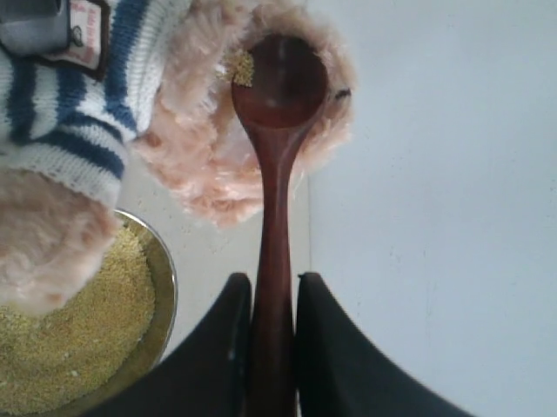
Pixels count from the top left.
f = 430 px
Depth ordering question: the spot at pixel (379,315) in front of the spot at pixel (84,221) relative to the camera?
no
What is the depth separation between the spot at pixel (45,334) and the spot at pixel (546,23), the farther of the two? Measure in mm. Number only.
103
I'd like the distance from the camera to the spot at pixel (305,302). Measure in mm. Number only.
99
What depth does the camera see the spot at pixel (66,96) at? Measure in mm. Number only.
163
Camera distance of the spot at pixel (388,53)? Measure in mm. Number only.
465
Measure how far the spot at pixel (66,96) and the spot at pixel (388,53) are from each other. Measure in mm. Number only.
379
